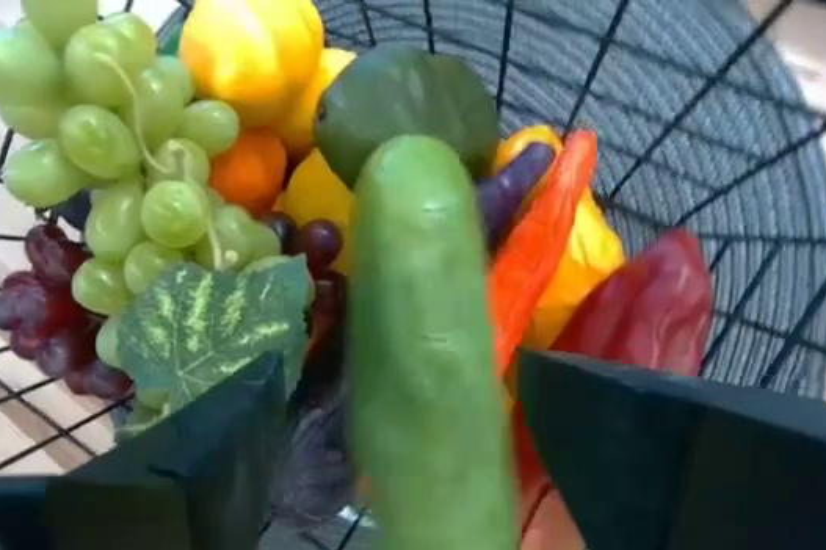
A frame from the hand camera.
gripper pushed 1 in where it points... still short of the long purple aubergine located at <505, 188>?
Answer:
Yes
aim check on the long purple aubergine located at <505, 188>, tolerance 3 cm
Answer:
No
